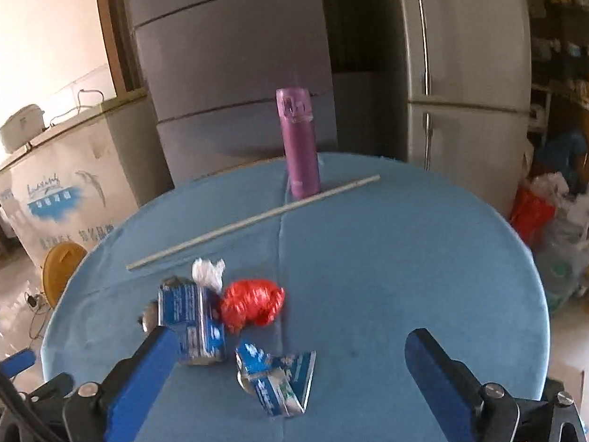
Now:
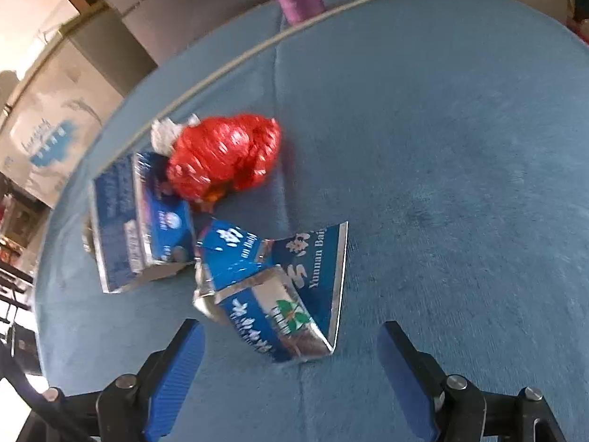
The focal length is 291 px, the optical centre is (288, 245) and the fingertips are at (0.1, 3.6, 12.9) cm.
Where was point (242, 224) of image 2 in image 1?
[256, 344]
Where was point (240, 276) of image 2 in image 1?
[260, 370]
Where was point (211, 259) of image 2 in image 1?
[246, 359]
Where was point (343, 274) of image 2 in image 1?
[311, 377]
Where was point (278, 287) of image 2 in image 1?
[279, 378]
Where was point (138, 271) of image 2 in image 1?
[193, 356]
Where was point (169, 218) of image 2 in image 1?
[215, 332]
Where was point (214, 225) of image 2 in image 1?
[243, 343]
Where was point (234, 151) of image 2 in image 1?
[260, 303]
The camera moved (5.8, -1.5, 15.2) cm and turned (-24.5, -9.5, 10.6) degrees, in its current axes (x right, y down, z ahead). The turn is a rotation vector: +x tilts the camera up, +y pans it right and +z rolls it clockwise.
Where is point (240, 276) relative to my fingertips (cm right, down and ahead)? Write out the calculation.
Same point in image 1: (260, 370)
Lens distortion: small
Without the rotation = (260, 370) rotated by (24.5, 9.5, -10.6) degrees = (320, 238)
Disparity in x = 320 - 240 = 80 px
Pixels from centre = 320 - 288 = 32 px
Depth = (focal length * move right - pixels from centre * move ahead) / disparity = (291 * 5.8 - 32 * 15.2) / 80 = (1687.8 - 486.4) / 80 = 1201.4 / 80 = 15.0 cm
Right of the camera = (x - centre x) * depth / focal length = (240 - 288) * 15.0 / 291 = -2.5 cm
Down from the camera = (y - centre y) * depth / focal length = (276 - 245) * 15.0 / 291 = 1.6 cm
From the fingertips = (right, down, depth) - fingertips = (-2.5, 1.6, 15.0) - (0.1, 3.6, 12.9) = (-2.6, -2.0, 2.1) cm
Between the fingers? no
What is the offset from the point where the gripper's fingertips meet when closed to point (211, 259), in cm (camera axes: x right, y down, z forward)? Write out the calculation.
Same point in image 1: (246, 359)
Lens distortion: small
Without the rotation = (246, 359) rotated by (24.5, 9.5, -10.6) degrees = (305, 230)
Disparity in x = 305 - 211 = 94 px
Pixels from centre = 305 - 288 = 17 px
Depth = (focal length * move right - pixels from centre * move ahead) / disparity = (291 * 5.8 - 17 * 15.2) / 94 = (1687.8 - 258.4) / 94 = 1429.4 / 94 = 15.2 cm
Right of the camera = (x - centre x) * depth / focal length = (211 - 288) * 15.2 / 291 = -4.0 cm
Down from the camera = (y - centre y) * depth / focal length = (259 - 245) * 15.2 / 291 = 0.7 cm
From the fingertips = (right, down, depth) - fingertips = (-4.0, 0.7, 15.2) - (0.1, 3.6, 12.9) = (-4.1, -2.9, 2.3) cm
Between the fingers? no
